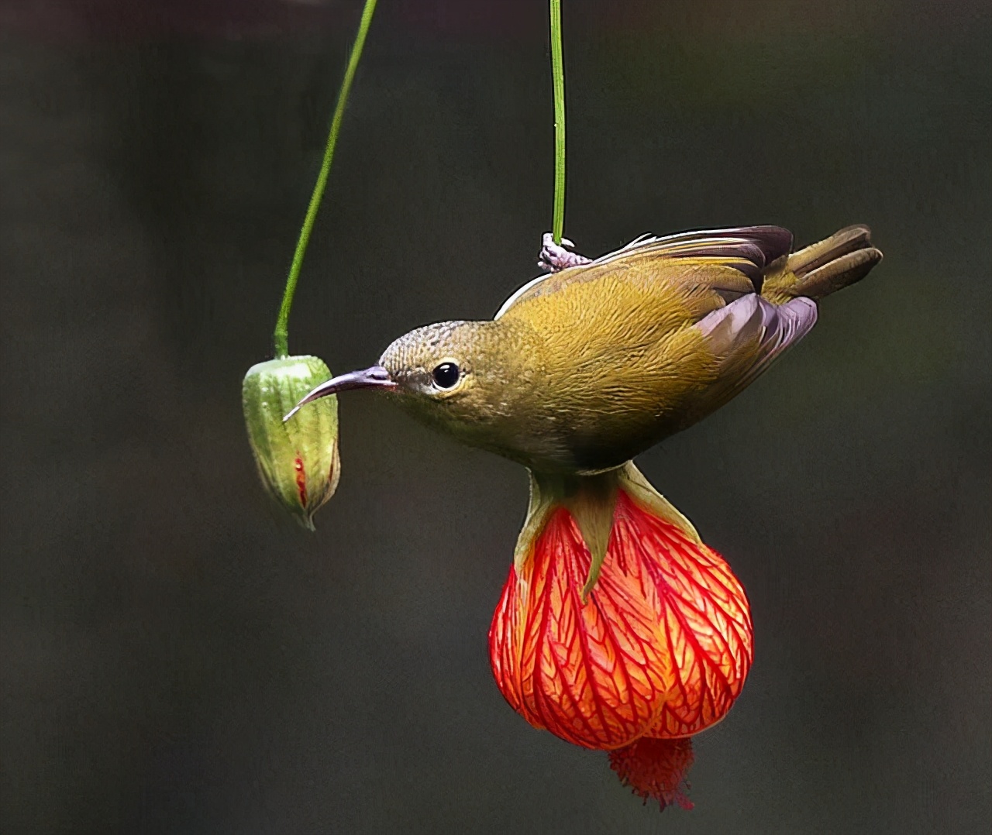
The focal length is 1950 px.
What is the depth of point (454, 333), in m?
0.280
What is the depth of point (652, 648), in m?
0.307
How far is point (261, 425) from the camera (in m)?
0.320
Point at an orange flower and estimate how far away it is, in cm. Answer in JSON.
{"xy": [623, 643], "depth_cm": 30.7}
